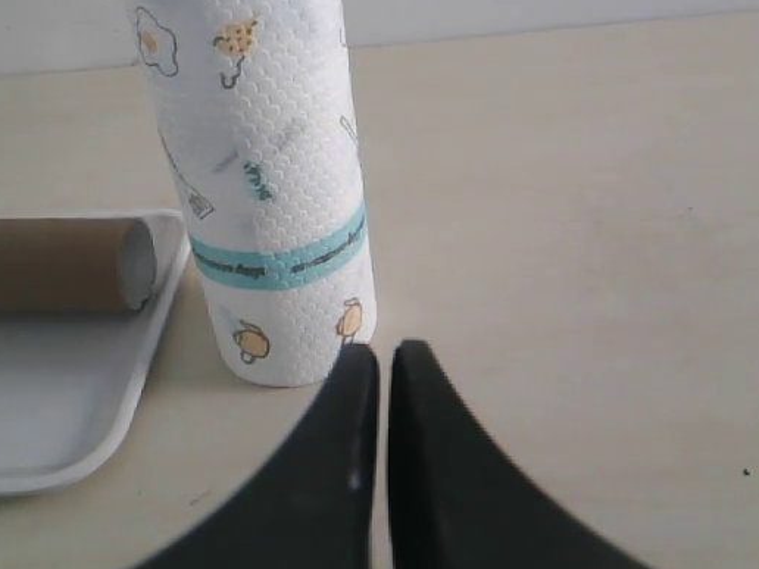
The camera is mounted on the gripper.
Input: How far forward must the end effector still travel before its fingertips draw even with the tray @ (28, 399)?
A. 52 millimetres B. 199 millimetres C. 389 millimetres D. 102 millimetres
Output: B
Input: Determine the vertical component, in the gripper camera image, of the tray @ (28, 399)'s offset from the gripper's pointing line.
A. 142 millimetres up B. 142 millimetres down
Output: B
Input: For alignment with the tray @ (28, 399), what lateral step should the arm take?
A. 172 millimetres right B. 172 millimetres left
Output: B
